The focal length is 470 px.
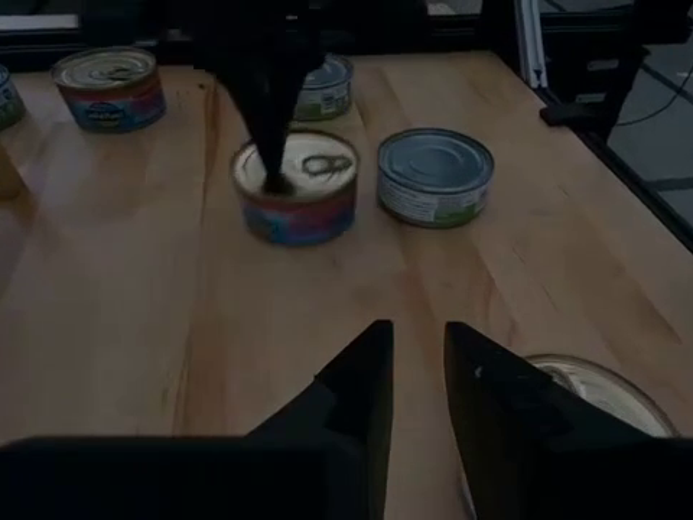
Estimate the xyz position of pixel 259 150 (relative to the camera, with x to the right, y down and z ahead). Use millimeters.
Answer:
(-54, -68, 297)

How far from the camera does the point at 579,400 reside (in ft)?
0.219

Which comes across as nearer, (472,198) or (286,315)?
(286,315)

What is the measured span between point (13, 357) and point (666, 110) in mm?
2674

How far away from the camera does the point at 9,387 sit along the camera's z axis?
24.7 cm

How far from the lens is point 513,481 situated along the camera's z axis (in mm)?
65

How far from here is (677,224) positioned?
32.8 centimetres

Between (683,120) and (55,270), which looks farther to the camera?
(683,120)

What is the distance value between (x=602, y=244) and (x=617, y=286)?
0.133ft

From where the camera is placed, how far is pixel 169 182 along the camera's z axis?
37.6cm

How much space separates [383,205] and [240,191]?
0.105 metres

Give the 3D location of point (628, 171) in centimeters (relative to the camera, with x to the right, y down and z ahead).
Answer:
(24.1, -7.6, 38.0)

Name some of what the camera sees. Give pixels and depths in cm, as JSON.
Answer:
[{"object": "pull-tab tin", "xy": [295, 202], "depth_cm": 29.3}]

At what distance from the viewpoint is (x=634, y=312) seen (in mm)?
271

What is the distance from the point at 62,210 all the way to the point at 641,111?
8.188ft

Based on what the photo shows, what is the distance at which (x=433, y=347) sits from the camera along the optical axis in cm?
25.8

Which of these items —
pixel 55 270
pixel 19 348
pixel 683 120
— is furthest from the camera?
pixel 683 120

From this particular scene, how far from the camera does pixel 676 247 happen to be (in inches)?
12.25
